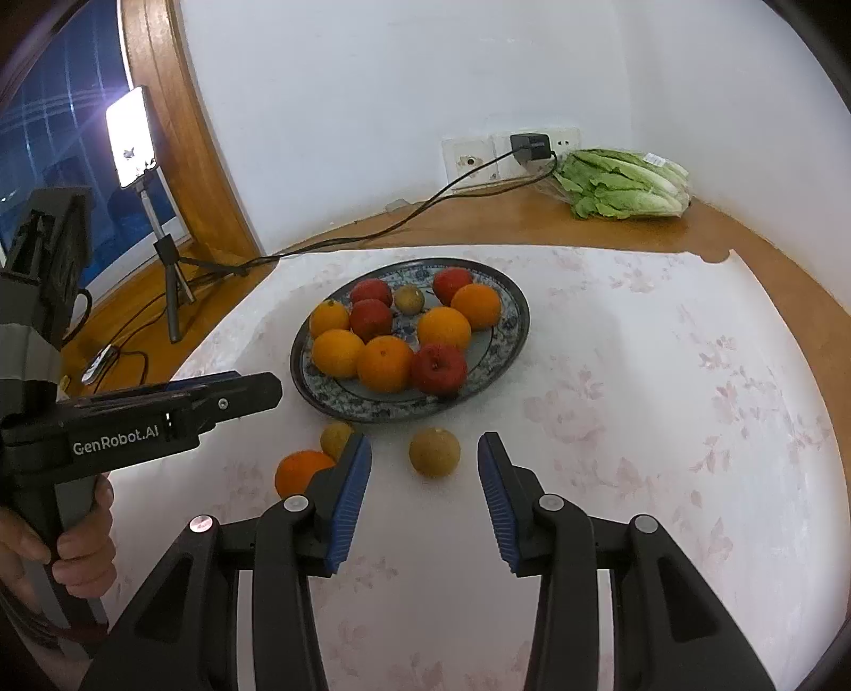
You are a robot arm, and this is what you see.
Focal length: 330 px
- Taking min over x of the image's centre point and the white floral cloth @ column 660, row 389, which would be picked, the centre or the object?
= the centre
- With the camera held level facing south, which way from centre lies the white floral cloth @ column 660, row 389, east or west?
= west
